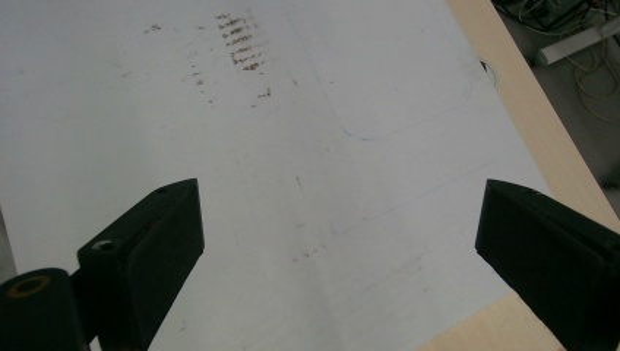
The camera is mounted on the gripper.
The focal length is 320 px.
1. Of pixel column 512, row 237 and pixel column 165, row 144, which lies nearer to the camera?
pixel column 512, row 237
2. Which is further off, pixel column 353, row 234 or pixel column 607, row 111?
pixel column 607, row 111
3. Report the point-to-point distance between pixel column 353, row 310 and pixel column 165, row 144. I need it in inches. Number only.
9.0
4. What is the depth value of pixel column 122, row 179 in inches? Number only.
10.9
5. In this picture, how far from the camera is pixel column 353, row 310 in inches? Number only.
11.2
6. What's the distance between pixel column 122, row 179 and pixel column 458, row 337 in inches? Number only.
13.4
7. Determine the distance from pixel column 607, row 111 to pixel column 512, row 237. I need it in inches. Number only.
67.5
